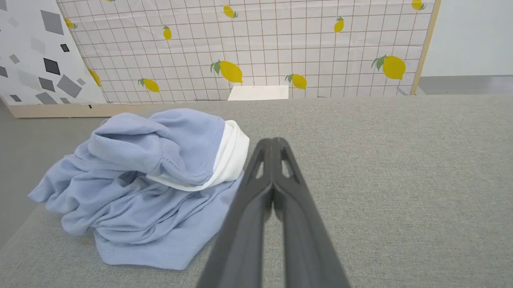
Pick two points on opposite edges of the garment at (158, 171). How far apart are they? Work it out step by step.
Real span ≈ 16.5 cm
Edge pixels: (95, 243), (209, 114)
Span in pixels = √((209 − 95)² + (243 − 114)²) = 172 px
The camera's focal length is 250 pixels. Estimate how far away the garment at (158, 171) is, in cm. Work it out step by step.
Depth = focal length × real span ÷ span in pixels = 250 × 16.5 ÷ 172 = 24.0 cm
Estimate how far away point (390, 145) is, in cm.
31.5
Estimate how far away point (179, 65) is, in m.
0.938
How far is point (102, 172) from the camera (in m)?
0.222
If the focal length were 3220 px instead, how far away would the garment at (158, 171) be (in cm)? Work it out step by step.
Depth = focal length × real span ÷ span in pixels = 3220 × 16.5 ÷ 172 = 308.9 cm
